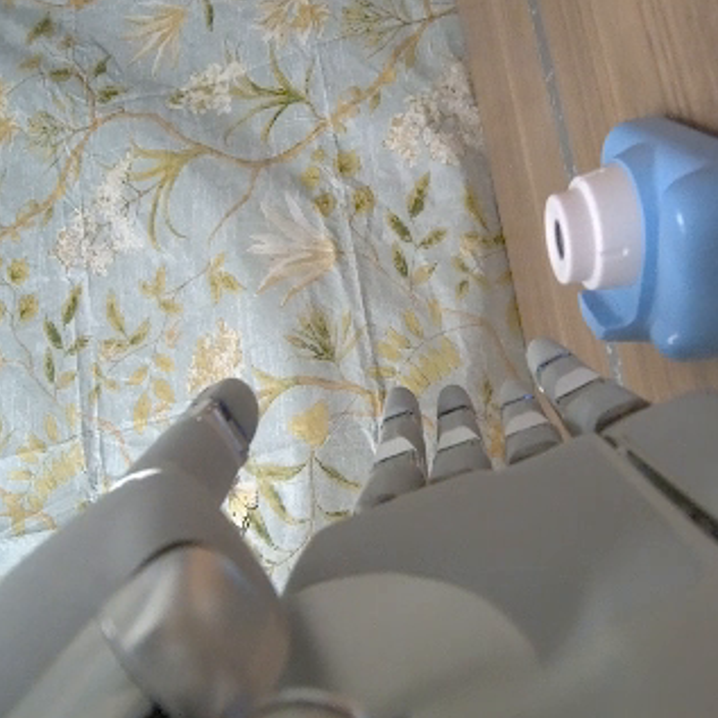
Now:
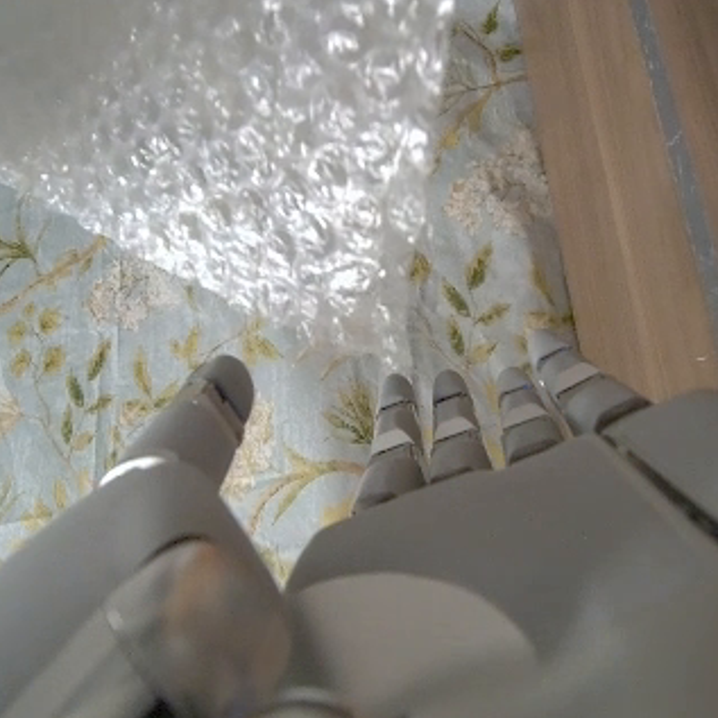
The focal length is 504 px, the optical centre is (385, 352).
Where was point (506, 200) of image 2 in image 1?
[441, 132]
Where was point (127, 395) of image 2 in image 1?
[103, 334]
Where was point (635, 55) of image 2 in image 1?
[523, 0]
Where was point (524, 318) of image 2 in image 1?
[459, 240]
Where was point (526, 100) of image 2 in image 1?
[457, 33]
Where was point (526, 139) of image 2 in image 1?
[458, 71]
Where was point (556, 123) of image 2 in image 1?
[480, 57]
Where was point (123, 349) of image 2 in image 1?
[94, 293]
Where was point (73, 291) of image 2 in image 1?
[38, 240]
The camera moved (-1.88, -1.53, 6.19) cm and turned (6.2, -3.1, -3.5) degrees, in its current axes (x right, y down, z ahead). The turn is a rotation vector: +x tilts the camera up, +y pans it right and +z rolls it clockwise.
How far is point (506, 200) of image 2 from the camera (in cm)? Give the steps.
Match in image 1: (441, 132)
Lens distortion: small, but non-square pixels can throw off triangulation
Estimated depth ≈ 52.2 cm
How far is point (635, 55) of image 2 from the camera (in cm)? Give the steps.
Match in image 1: (523, 0)
Lens distortion: small, but non-square pixels can throw off triangulation
Estimated depth ≈ 27.6 cm
